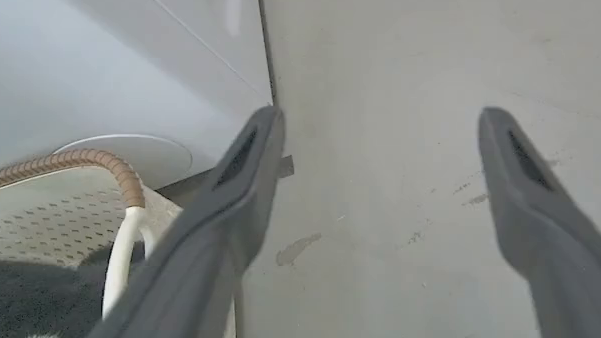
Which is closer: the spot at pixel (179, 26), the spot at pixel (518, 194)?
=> The spot at pixel (518, 194).
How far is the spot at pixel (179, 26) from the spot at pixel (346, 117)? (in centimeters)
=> 17.8 centimeters.
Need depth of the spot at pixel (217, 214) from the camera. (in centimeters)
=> 8.5 centimeters.
